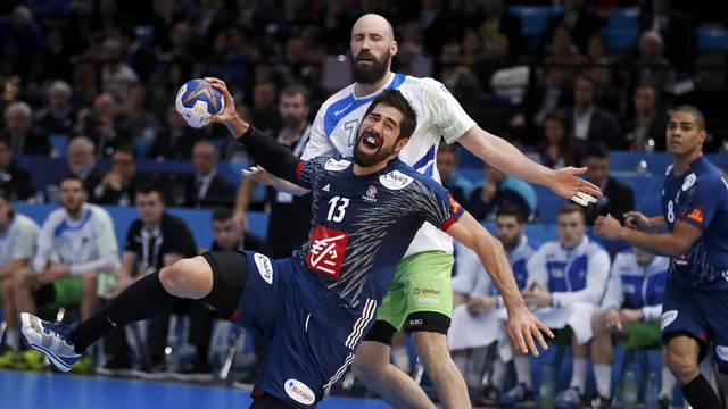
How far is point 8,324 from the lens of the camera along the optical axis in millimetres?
11492

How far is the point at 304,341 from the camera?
5.80m

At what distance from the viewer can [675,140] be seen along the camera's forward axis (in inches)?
306

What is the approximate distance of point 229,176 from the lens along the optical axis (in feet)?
41.8

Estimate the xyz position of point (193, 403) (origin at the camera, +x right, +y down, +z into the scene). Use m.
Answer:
(-1.26, 1.48, 9.42)

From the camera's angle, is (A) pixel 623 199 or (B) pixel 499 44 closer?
(A) pixel 623 199

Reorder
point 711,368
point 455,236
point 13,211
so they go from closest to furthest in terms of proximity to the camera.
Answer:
1. point 455,236
2. point 711,368
3. point 13,211

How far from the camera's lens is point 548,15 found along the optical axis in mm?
15211

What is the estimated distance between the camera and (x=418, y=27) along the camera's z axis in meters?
14.8

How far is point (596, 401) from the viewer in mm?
9578

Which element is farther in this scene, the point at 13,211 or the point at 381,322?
the point at 13,211

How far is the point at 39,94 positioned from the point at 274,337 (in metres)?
11.3

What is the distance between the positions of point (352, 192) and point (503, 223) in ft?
14.6

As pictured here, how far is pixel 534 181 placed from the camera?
6340mm

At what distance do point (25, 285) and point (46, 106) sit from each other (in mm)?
5007

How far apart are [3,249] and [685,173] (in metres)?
6.67

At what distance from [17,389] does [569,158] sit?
5.07 meters

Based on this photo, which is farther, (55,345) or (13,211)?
(13,211)

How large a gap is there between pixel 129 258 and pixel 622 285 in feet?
14.2

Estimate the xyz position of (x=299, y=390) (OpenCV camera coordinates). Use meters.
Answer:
(-0.29, 0.84, 5.72)

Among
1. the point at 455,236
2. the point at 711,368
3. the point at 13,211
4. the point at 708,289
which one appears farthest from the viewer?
the point at 13,211

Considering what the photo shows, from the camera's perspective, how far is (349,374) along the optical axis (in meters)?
10.3

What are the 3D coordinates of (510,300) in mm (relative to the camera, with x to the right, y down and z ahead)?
(637, 419, 5523)
